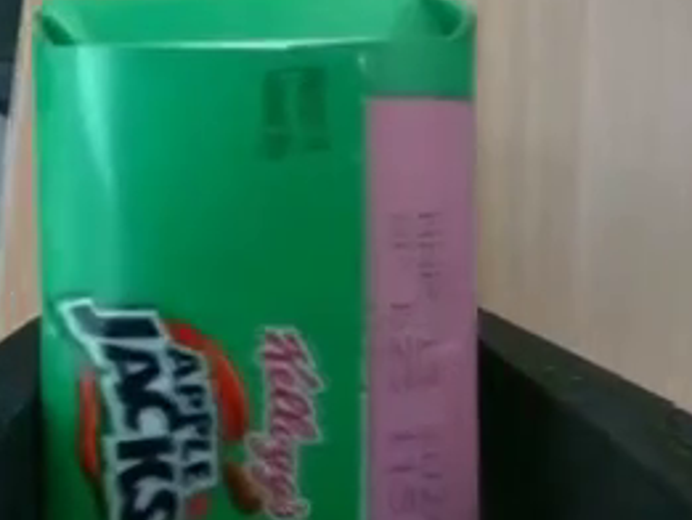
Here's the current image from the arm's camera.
| depth at the point at (330, 131) | 70 mm |
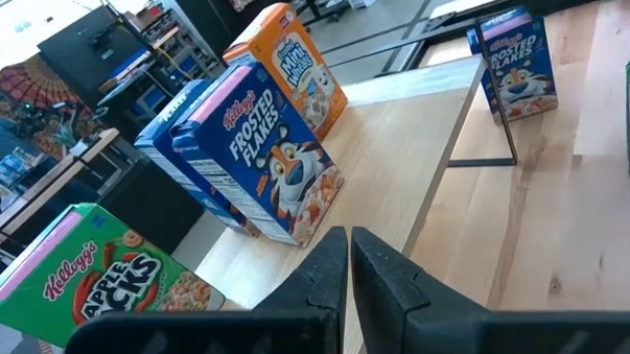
| depth at the point at (624, 179) | 309 mm |
